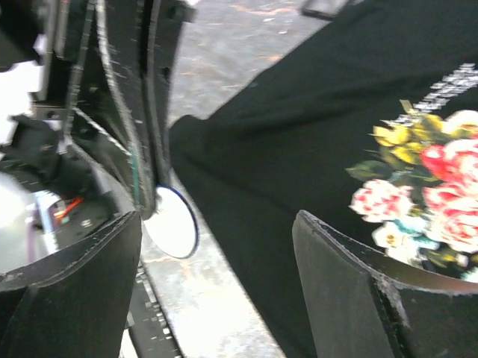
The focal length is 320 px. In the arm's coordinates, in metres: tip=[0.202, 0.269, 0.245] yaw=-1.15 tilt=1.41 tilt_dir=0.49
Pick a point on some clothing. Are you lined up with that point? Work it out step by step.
Clothing: pixel (267, 159)
Spot straight below the gripper: (301, 297)
Offset right in the picture ≈ -0.024 m
Offset up in the picture ≈ 0.173 m
Picture right, in the arm's axes = (cos(yaw), sin(yaw)) = (cos(-1.15), sin(-1.15)) = (0.408, -0.913)
Picture up, in the arm's axes = (-sin(yaw), cos(yaw)) = (0.913, 0.408)
Move = offset right × picture right + offset up × picture up = -0.024 × (0.408, -0.913) + 0.173 × (0.913, 0.408) = (0.148, 0.092) m
Goal = tip + move = (0.202, 0.269) + (0.148, 0.092) = (0.350, 0.361) m
Distance to move = √(0.148² + 0.092²) = 0.174 m
Lined up (within 0.02 m)? 0.174 ≥ 0.02, so no
